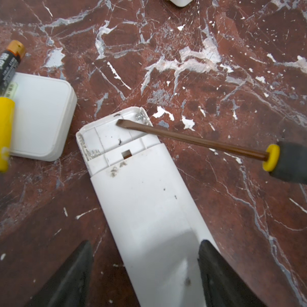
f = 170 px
Compute the up-down displacement of the white remote control at 148,199 from the gripper's pointing axis in the end effector's frame. In millimetres, please. Digits only. Positive means down.
=> -17
How far in the gripper's pointing direction does the white remote control at 148,199 lie beyond the fingertips? In millimetres, please. Digits only.
=> 21
What's the image-vertical offset of the black-and-copper battery at 3,69 from the gripper's line in the wrist camera? In millimetres, please. Digits only. Use signs: + is down.
=> -83
Is the black-and-copper battery at 3,69 beyond where the jaws end up after a 27 mm advance along their pointing direction?
=> yes
